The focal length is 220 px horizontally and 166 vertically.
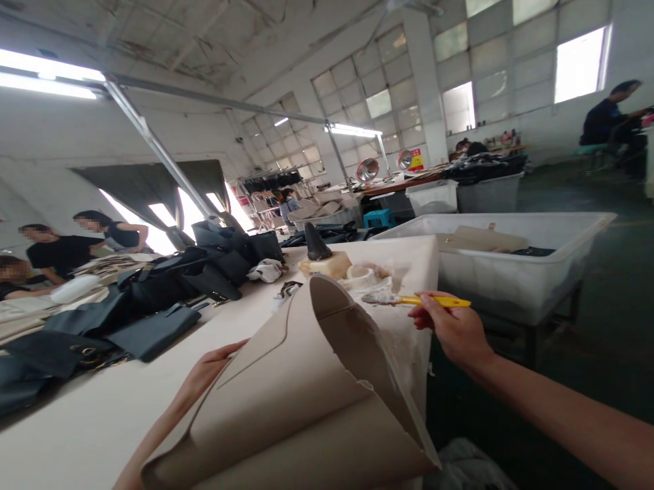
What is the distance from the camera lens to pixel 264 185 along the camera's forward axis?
6.913 metres

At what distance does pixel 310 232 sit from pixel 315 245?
49 millimetres

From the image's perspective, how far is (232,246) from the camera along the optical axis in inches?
32.26

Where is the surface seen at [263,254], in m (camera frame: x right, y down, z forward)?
(-0.267, 0.052, 0.891)

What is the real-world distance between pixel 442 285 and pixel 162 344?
3.367ft

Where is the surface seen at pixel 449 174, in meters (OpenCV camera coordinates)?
(1.593, -1.230, 2.926)

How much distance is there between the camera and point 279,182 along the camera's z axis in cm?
755.3

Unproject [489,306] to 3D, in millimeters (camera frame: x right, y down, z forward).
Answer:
(611, 310, 842)

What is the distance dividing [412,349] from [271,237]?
751 mm

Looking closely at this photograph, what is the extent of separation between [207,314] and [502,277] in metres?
0.936

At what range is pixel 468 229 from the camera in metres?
1.177

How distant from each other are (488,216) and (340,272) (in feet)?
3.200

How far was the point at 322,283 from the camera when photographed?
1.357 ft

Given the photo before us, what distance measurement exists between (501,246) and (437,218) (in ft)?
1.363

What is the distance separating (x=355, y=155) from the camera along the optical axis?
7965mm

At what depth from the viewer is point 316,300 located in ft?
1.345

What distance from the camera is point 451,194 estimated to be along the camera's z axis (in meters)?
2.474

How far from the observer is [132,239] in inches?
85.84
